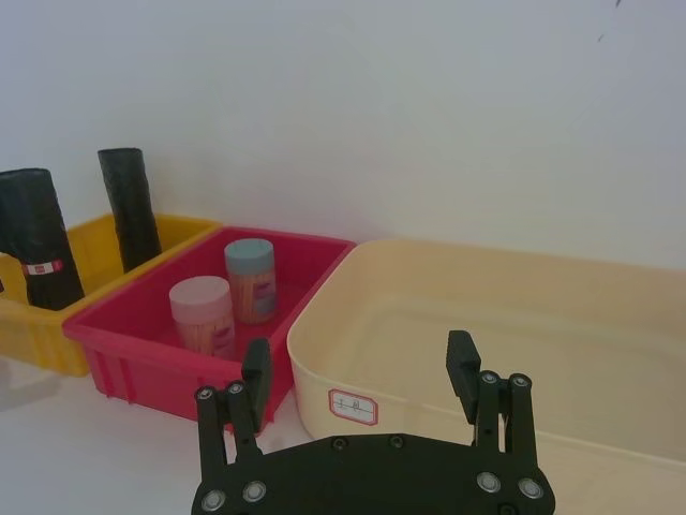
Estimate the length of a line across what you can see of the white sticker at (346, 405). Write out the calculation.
Actual size ≈ 3.1 cm
Edge pixels: (329, 400), (377, 414)
Size in pixels = √((377 − 329)² + (414 − 400)²) = 50 px
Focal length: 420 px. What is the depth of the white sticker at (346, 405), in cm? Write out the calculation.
Distance from the camera = focal length × actual size ÷ size in pixels = 420 × 3.1 ÷ 50 = 26.0 cm
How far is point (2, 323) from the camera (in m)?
0.371
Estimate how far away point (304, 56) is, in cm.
43.1
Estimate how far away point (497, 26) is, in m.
0.370
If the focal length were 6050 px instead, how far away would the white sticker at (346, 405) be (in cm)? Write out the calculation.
Distance from the camera = focal length × actual size ÷ size in pixels = 6050 × 3.1 ÷ 50 = 375.1 cm
